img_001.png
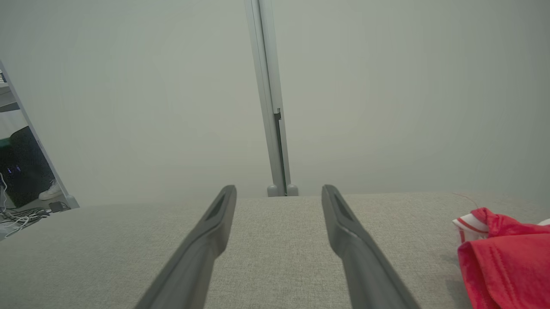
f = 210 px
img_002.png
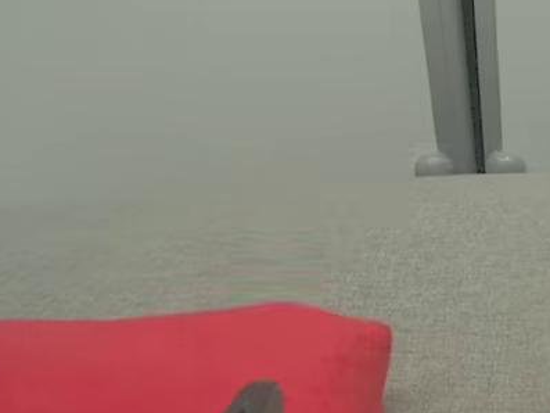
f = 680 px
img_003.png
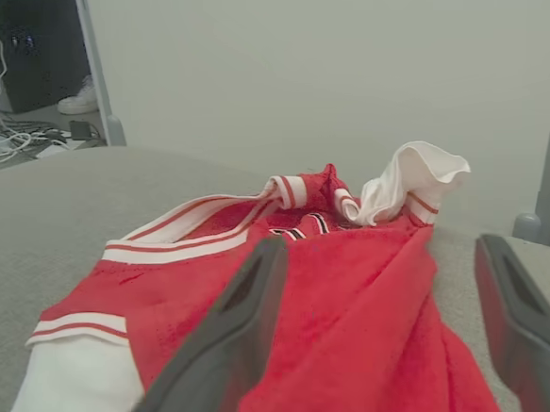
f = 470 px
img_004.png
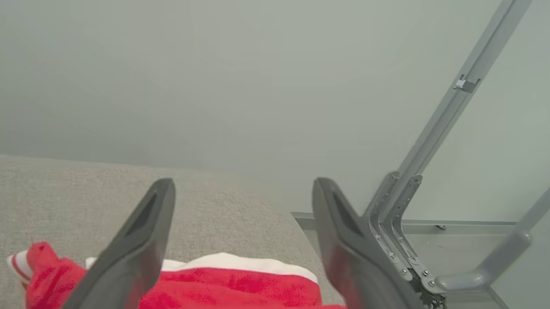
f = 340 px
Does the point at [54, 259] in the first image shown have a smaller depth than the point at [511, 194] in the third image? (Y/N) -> Y
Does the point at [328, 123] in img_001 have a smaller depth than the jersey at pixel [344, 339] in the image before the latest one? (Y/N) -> N
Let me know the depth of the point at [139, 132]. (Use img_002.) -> about 0.784 meters
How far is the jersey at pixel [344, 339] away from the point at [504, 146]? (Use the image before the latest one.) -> about 0.514 meters
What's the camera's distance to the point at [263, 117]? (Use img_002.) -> about 0.719 meters
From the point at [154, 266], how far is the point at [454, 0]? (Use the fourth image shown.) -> about 0.766 meters
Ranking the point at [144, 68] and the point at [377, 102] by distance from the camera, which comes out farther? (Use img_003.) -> the point at [144, 68]
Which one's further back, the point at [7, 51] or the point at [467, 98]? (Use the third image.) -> the point at [7, 51]
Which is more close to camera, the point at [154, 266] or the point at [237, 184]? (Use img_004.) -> the point at [154, 266]
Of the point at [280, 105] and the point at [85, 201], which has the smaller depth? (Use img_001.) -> the point at [280, 105]
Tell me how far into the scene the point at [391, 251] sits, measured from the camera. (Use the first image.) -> about 0.248 meters
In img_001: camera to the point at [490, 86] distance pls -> about 0.522 meters
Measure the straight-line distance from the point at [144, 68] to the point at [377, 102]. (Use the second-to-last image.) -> about 0.565 meters
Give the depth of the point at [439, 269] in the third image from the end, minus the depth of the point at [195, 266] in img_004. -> 0.051 meters
